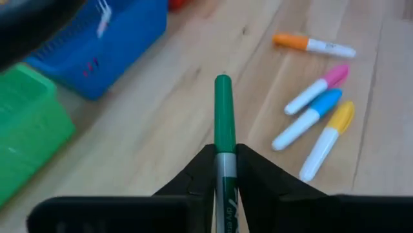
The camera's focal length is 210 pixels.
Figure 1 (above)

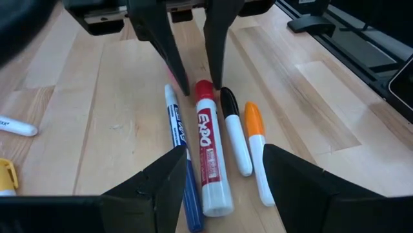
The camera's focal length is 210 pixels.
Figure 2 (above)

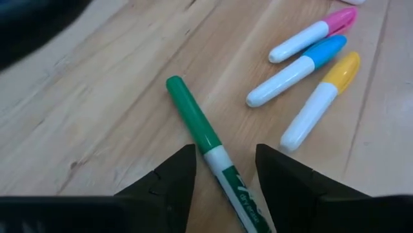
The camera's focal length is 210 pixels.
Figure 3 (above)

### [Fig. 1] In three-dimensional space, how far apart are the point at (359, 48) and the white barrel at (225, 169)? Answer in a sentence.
The vector from the point at (359, 48) to the white barrel at (225, 169) has a length of 240 millimetres.

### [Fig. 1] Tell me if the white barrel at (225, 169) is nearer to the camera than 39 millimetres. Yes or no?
no

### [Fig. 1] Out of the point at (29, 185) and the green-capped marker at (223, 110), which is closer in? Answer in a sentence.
Of the point at (29, 185) and the green-capped marker at (223, 110), the camera is closer to the green-capped marker at (223, 110).

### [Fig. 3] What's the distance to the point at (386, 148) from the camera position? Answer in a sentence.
The camera is separated from the point at (386, 148) by 101 millimetres.

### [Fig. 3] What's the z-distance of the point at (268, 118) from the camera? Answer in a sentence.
Measured from the camera, the point at (268, 118) is 103 millimetres away.

